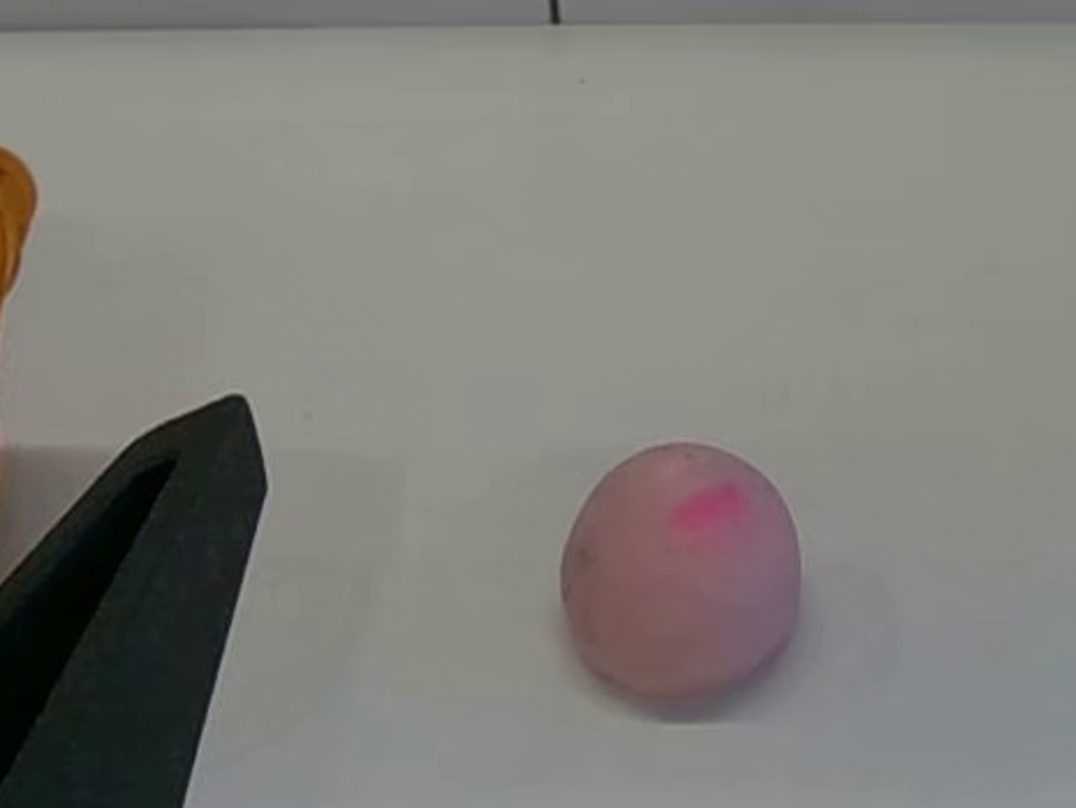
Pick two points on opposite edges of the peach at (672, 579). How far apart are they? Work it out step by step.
Actual size ~ 5.5 cm
Opposite edges: (561, 579), (801, 579)
Size in pixels = 801 - 561 = 240 px
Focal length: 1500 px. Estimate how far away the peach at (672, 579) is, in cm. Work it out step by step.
Depth = focal length * actual size / size in pixels = 1500 * 5.5 / 240 = 34.4 cm
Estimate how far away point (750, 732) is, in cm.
35.3
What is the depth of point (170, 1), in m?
0.689
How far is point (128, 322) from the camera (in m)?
0.501
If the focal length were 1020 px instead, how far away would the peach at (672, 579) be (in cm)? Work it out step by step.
Depth = focal length * actual size / size in pixels = 1020 * 5.5 / 240 = 23.4 cm
